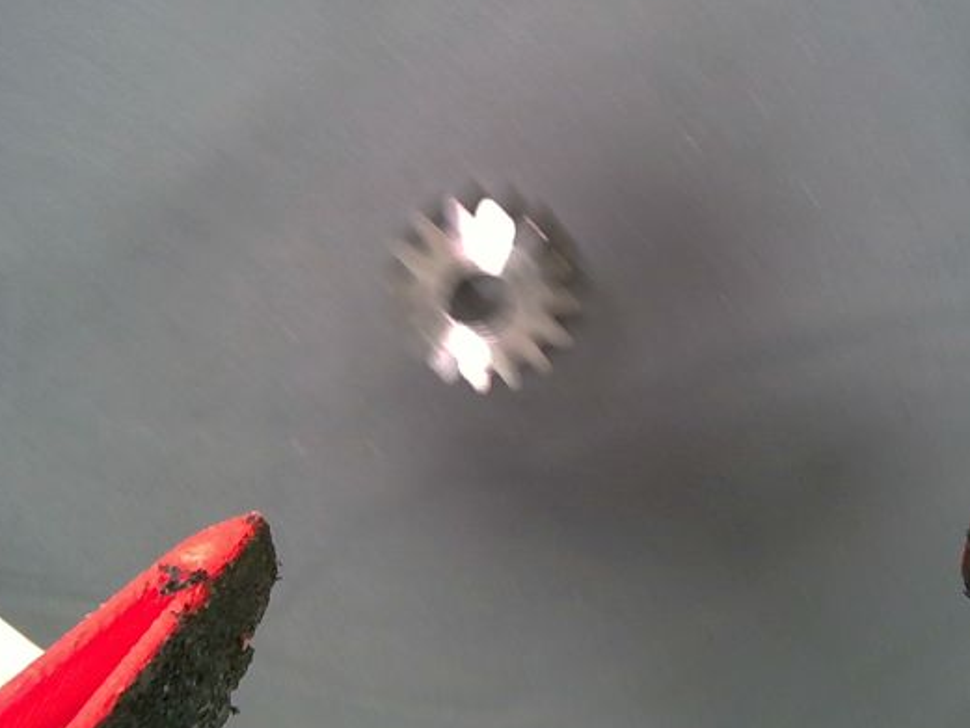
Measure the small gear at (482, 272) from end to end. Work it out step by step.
Physical size ≈ 4.2 cm
Opposite edges: (452, 197), (522, 367)
Size in pixels = √((522 - 452)² + (367 - 197)²) = 184 px
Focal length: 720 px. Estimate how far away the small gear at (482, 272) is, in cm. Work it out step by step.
Depth = focal length · physical size / size in pixels = 720 · 4.2 / 184 = 16.4 cm
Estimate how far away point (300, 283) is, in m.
0.174
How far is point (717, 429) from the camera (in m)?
0.182
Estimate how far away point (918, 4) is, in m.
0.139
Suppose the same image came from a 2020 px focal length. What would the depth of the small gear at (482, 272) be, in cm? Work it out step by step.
Depth = focal length · physical size / size in pixels = 2020 · 4.2 / 184 = 46.1 cm
